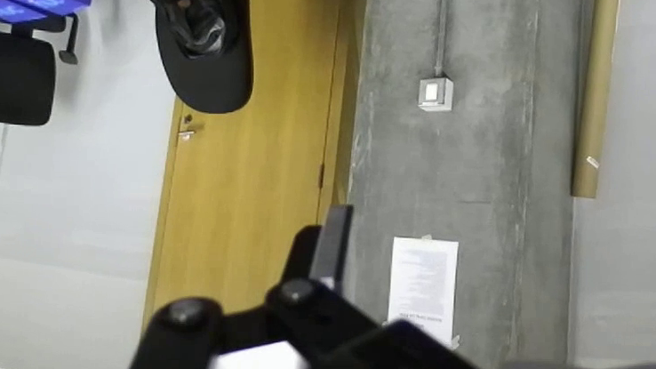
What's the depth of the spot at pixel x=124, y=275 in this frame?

3.25 m.

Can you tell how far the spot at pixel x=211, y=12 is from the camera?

2.05 m.

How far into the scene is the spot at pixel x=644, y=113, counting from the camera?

1.91 m.

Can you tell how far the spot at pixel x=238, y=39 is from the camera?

2.12 m.

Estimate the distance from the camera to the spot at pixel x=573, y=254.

1.99 m.

